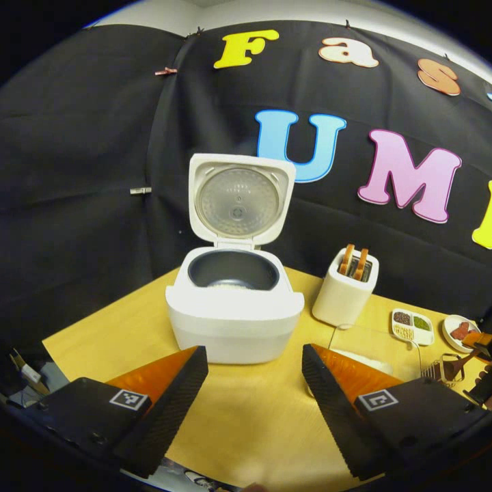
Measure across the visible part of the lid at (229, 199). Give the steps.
Real size ≈ 23.9 cm
Endpoints: (188, 197), (288, 203)
Size in the image = sqrt((288 - 188)^2 + (203 - 197)^2) = 100 px
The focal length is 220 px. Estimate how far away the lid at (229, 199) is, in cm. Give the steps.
Distance from the camera = focal length * real size / size in the image = 220 * 23.9 / 100 = 52.6 cm
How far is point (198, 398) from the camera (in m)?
0.305
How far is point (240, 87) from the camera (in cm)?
63.5
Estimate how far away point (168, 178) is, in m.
0.881
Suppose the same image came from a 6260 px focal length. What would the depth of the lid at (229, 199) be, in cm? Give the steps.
Distance from the camera = focal length * real size / size in the image = 6260 * 23.9 / 100 = 1496.1 cm
